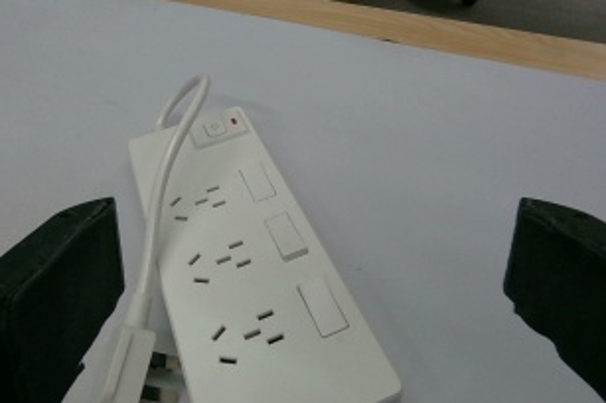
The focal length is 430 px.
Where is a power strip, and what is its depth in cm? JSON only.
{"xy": [285, 360], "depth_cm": 18.9}
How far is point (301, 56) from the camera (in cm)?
39.0
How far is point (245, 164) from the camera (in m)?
0.270
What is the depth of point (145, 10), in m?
0.477
